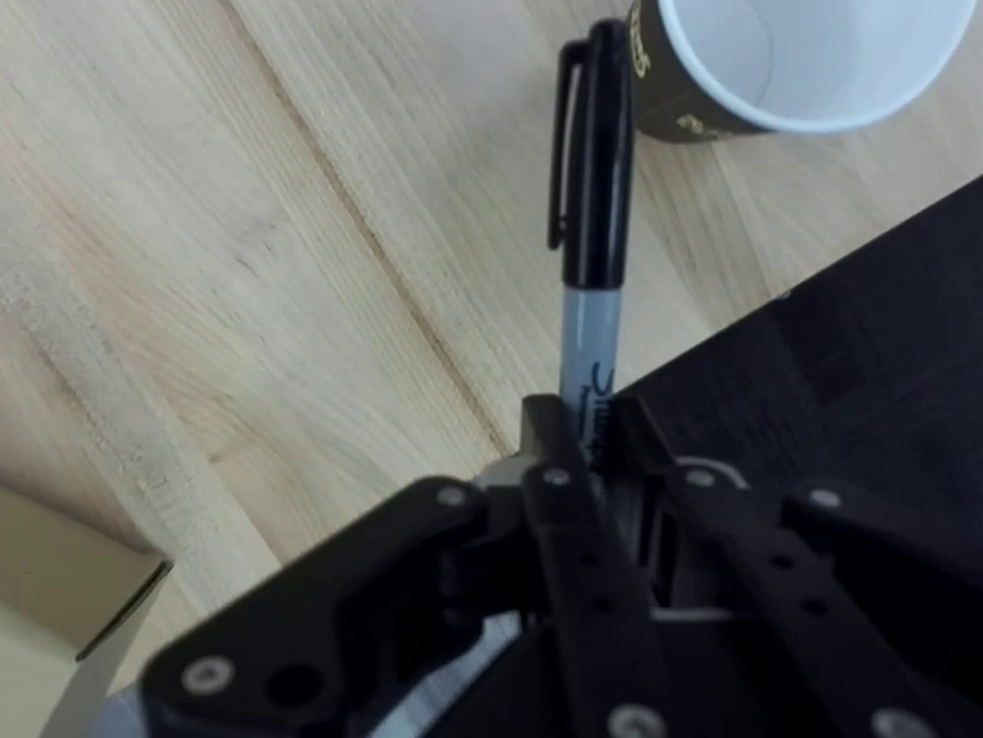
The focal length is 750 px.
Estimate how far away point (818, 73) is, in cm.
26.2
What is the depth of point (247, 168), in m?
0.307
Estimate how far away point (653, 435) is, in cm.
14.8
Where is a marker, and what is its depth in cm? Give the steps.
Pixel: (590, 162)
Opposite edges: (549, 245), (626, 250)
Span in the image = sqrt((626 - 549)^2 + (250 - 245)^2) = 77 px
Actual span: about 1.6 cm
Distance = focal length * actual span / span in the image = 750 * 1.6 / 77 = 15.6 cm
